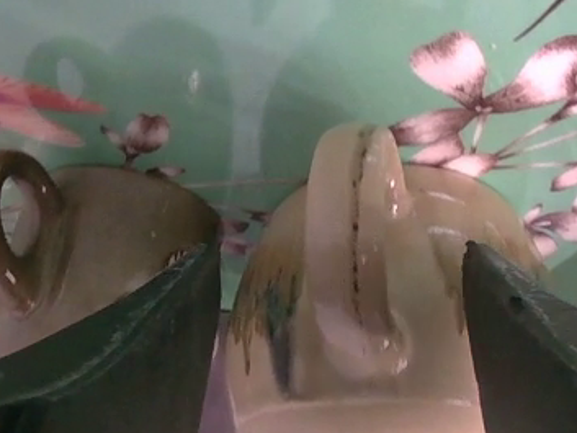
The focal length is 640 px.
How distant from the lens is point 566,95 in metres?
0.156

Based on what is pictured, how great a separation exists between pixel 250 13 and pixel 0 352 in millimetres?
116

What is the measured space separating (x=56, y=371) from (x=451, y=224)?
0.115 m

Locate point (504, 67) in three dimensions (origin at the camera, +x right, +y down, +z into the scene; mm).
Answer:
(53, -36, 150)

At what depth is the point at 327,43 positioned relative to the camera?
0.494 feet

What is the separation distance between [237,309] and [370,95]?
7.1 cm

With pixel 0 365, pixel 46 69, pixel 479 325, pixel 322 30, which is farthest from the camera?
pixel 46 69

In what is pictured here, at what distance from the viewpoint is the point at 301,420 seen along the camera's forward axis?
0.156 m

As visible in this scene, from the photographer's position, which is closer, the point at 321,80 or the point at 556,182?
the point at 321,80

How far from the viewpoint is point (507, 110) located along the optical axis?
16.3cm

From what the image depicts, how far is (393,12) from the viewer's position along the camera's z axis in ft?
0.459

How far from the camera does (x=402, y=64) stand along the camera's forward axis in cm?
15.3

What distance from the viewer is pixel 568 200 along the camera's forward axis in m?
0.195

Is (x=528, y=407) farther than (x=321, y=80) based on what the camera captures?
No

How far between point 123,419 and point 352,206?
0.065 m

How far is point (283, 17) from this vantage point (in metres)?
0.145

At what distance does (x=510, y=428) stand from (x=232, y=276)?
169 millimetres

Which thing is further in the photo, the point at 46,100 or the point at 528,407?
the point at 46,100

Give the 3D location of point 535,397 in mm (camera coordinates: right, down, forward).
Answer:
(35, 26, 89)

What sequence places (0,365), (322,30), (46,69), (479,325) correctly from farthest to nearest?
(46,69) → (322,30) → (479,325) → (0,365)

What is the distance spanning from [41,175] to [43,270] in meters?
0.027

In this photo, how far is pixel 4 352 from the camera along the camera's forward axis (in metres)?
0.184

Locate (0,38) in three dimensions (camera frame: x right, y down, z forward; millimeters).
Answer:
(-71, -44, 161)
